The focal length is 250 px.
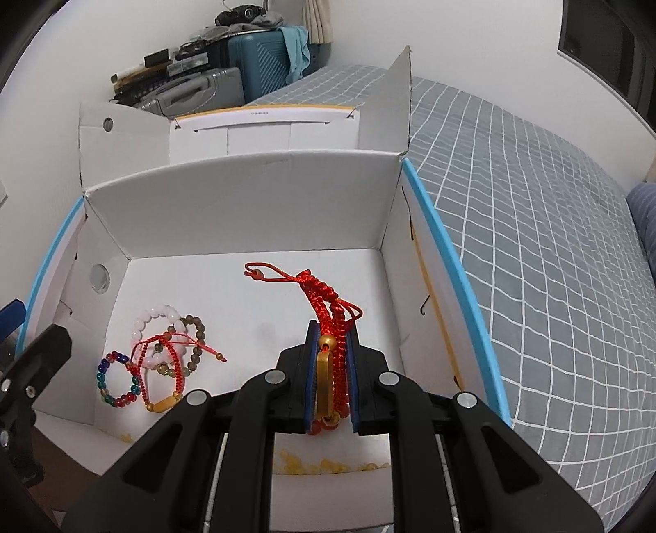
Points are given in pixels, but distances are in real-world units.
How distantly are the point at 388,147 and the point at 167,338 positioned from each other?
284 mm

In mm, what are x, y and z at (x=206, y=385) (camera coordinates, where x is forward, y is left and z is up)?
(183, 112, -103)

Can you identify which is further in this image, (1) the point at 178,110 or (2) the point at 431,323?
(1) the point at 178,110

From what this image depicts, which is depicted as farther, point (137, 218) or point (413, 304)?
point (137, 218)

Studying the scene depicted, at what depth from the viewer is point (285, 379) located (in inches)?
2.95

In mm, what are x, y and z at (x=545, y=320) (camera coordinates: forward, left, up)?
(230, -263, -67)

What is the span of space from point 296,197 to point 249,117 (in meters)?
0.26

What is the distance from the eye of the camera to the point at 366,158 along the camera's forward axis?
0.624ft

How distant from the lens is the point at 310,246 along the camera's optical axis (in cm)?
26.9

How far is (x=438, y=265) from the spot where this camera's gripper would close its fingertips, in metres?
0.07

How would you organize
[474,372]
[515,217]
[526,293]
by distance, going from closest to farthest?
[474,372] < [526,293] < [515,217]

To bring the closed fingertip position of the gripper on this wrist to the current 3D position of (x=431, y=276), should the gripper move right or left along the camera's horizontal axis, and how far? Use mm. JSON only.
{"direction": "right", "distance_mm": 59}

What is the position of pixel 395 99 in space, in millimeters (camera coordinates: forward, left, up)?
(206, -61, 167)

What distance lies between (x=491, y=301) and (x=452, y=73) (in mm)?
997

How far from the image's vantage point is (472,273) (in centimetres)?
26.8

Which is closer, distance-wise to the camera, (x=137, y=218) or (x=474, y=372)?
(x=474, y=372)

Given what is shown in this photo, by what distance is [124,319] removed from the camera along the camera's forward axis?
0.680ft

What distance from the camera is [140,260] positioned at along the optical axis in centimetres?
25.3

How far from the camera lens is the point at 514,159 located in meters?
0.52

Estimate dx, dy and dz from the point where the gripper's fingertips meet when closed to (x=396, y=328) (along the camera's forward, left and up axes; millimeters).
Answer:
(95, -56, -20)

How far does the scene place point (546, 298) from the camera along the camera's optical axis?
250mm

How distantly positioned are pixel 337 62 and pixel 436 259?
47.61 inches

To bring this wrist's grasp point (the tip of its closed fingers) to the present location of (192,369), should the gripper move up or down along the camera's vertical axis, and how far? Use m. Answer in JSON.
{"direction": "down", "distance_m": 0.054}

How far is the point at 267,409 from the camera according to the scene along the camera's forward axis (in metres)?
0.06

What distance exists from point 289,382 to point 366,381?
0.03m

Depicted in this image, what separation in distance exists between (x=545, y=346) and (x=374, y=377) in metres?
0.27

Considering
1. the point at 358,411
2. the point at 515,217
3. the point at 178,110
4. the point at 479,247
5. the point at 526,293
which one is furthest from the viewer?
the point at 178,110
